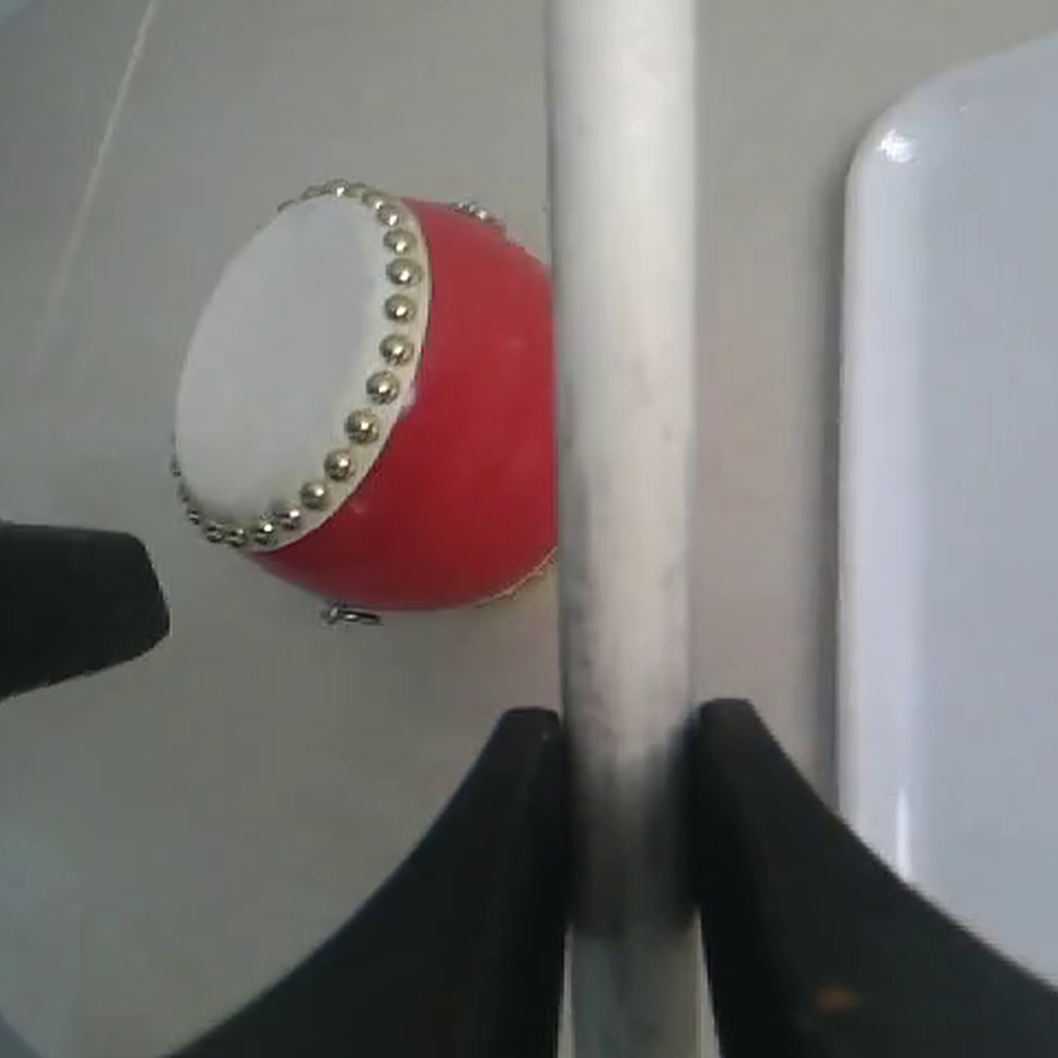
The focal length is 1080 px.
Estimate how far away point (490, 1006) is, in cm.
6.8
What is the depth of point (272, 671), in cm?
46.8
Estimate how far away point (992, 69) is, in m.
0.33
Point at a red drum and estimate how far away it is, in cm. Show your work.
Pixel: (459, 441)
Edges: (364, 186), (364, 611)
Size in pixels = 611 - 186 = 425 px
True size: about 12.6 cm
Distance = focal length * true size / size in pixels = 1080 * 12.6 / 425 = 32.0 cm
